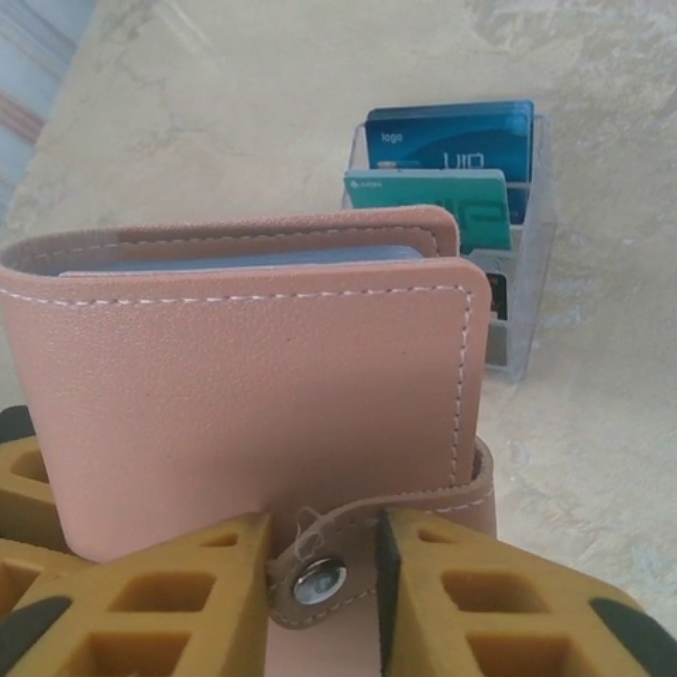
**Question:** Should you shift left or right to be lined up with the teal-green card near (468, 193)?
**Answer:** That's right.

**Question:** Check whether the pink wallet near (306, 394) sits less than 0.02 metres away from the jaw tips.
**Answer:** no

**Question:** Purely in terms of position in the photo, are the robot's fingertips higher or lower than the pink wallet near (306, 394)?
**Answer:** In the photo, the robot's fingertips appear lower than the pink wallet near (306, 394).

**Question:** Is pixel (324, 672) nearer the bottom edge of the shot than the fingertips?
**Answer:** Yes.

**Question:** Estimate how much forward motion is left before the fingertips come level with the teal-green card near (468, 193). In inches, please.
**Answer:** Something like 8.1 inches.

